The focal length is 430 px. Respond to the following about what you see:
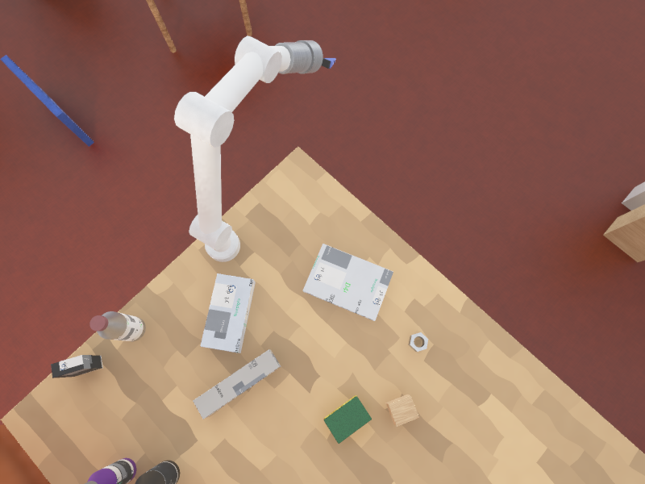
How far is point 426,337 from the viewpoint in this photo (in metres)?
0.975

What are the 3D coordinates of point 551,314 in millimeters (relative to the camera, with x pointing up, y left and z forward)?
(-296, -941, 1745)

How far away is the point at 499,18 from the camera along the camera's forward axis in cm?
213.9

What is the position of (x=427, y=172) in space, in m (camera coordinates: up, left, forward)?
(0.313, -0.473, 1.912)

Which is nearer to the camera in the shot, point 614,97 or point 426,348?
point 426,348

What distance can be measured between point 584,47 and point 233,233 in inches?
81.33

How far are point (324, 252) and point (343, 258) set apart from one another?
47mm

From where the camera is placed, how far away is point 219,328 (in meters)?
0.963

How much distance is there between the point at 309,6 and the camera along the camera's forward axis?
7.065 feet

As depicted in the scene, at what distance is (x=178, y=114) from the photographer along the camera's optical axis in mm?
647

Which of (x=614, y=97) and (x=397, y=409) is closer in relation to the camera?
(x=397, y=409)

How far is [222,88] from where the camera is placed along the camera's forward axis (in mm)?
692

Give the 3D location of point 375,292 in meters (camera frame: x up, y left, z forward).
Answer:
(-0.120, -0.125, 1.009)

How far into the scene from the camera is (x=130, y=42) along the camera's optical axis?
2092 millimetres

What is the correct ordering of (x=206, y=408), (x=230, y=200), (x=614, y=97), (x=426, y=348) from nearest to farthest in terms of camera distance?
(x=206, y=408) → (x=426, y=348) → (x=230, y=200) → (x=614, y=97)

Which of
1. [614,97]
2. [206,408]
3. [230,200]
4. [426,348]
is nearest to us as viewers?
[206,408]

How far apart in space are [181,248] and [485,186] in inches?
53.54

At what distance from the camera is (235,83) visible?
0.711 meters

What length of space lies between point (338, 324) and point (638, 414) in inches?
56.09

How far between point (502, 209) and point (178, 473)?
1590 millimetres

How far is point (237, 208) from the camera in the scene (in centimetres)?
107.9

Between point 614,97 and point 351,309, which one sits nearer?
point 351,309

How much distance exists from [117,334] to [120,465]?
0.267 metres
